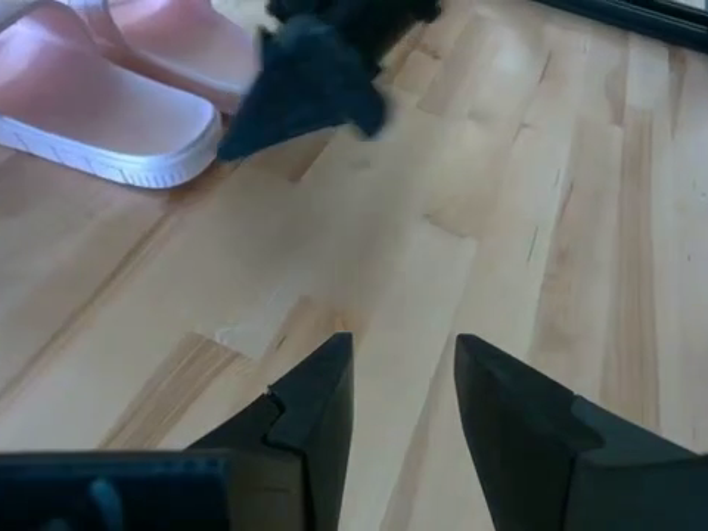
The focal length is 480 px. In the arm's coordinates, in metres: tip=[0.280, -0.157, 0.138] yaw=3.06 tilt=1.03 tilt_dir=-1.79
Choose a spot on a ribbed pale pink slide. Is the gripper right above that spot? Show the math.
Ribbed pale pink slide: at (2, 74)
Where the gripper would land: (315, 498)
Offset right in the picture ~ -0.241 m
Offset up in the picture ~ 0.261 m
Picture right, in the arm's axes = (cos(yaw), sin(yaw)) = (cos(3.06), sin(3.06)) = (-0.997, 0.082)
Picture up, in the arm's axes = (-sin(yaw), cos(yaw)) = (-0.082, -0.997)
Move = offset right * picture right + offset up * picture up = -0.241 * (-0.997, 0.082) + 0.261 * (-0.082, -0.997) = (0.219, -0.280) m
New position = tip + move = (0.280, -0.157) + (0.219, -0.280) = (0.499, -0.437) m
Distance to move = sqrt(0.219**2 + (-0.280)**2) = 0.355 m
Lined up (within 0.02 m)? 0.355 >= 0.02, so no
